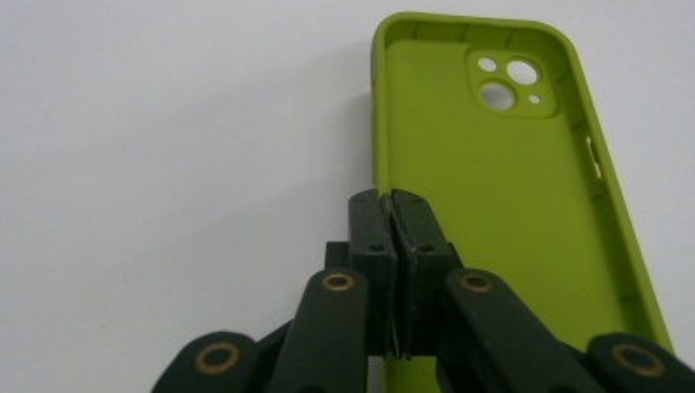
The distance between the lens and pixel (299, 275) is 13.3cm.
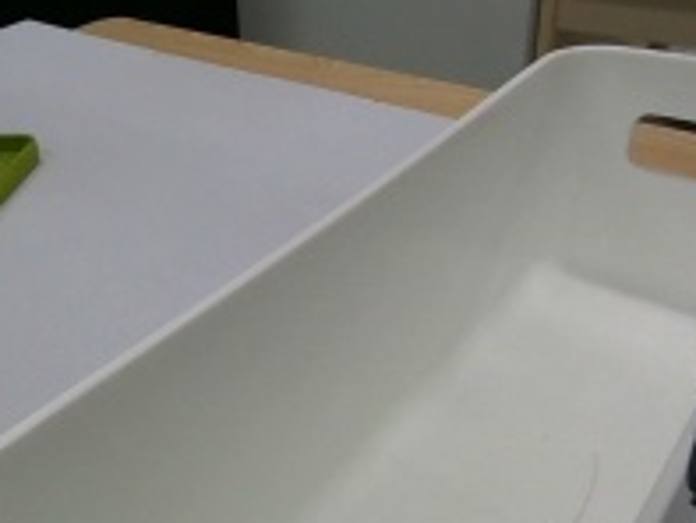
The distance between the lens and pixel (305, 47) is 173.6cm.
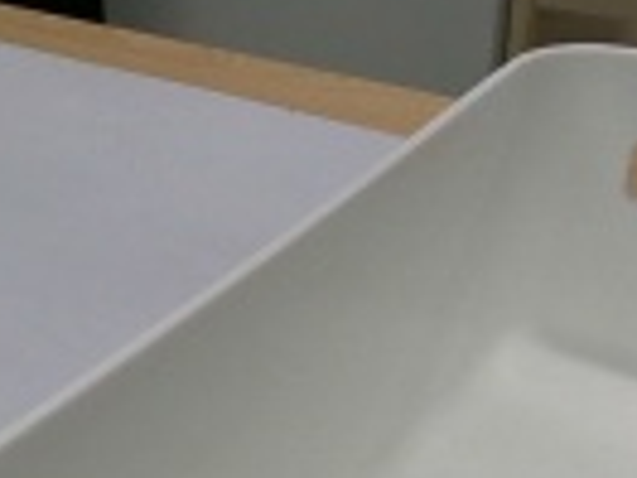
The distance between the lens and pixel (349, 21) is 165.9cm.
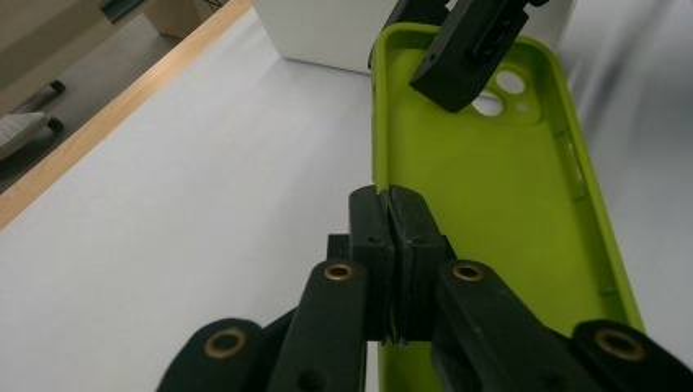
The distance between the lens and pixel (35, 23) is 109.4cm.
